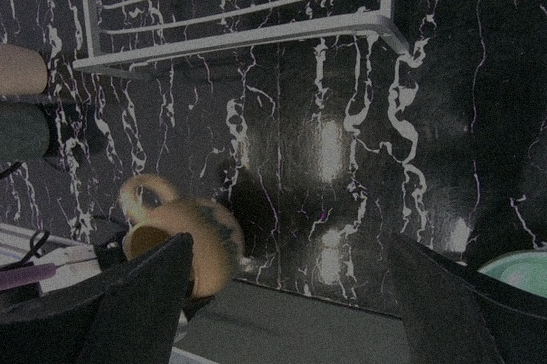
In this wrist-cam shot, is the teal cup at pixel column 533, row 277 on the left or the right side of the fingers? right
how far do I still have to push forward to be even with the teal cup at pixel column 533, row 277 42 millimeters
